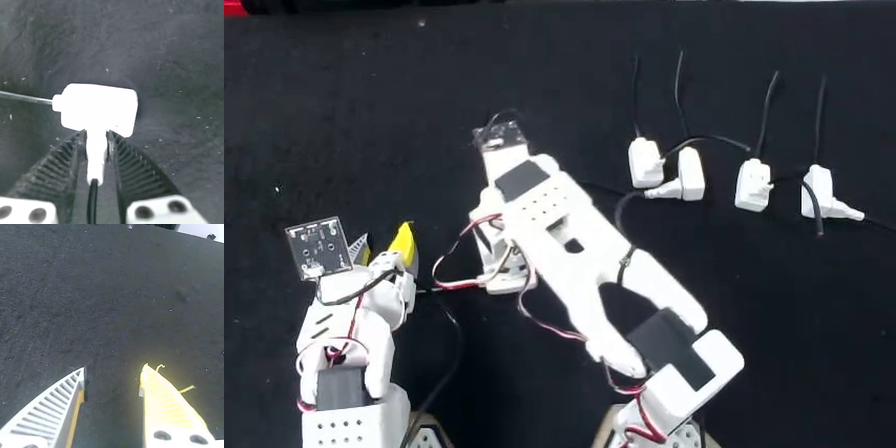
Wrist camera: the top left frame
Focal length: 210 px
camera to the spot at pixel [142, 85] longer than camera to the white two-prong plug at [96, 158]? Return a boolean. true
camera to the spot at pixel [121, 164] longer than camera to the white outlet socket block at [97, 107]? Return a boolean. false
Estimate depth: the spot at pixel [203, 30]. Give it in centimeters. around 12.6 cm
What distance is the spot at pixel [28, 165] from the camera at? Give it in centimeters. around 18.4 cm
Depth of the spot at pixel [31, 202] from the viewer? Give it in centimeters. around 7.7 cm
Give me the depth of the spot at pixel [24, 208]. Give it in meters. around 0.074 m
